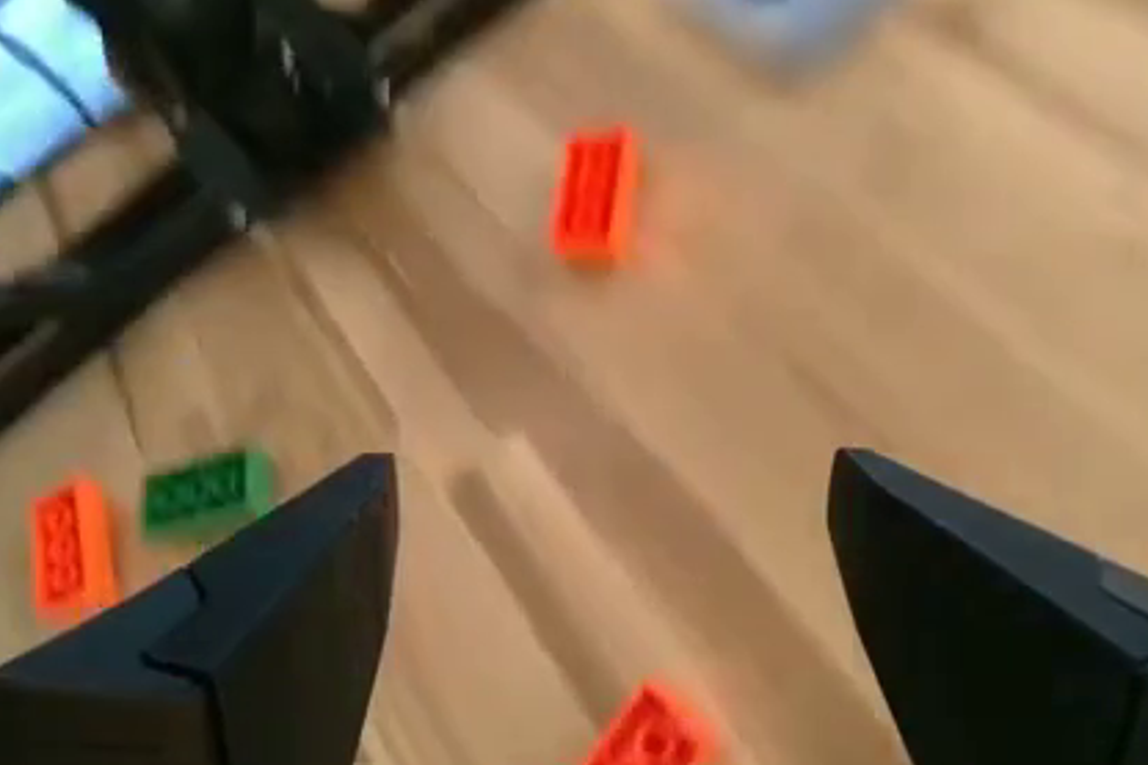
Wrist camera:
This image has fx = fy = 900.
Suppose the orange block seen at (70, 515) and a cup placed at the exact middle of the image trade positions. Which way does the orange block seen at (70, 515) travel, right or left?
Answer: Right.
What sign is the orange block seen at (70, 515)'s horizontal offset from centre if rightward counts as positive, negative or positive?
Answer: Negative.
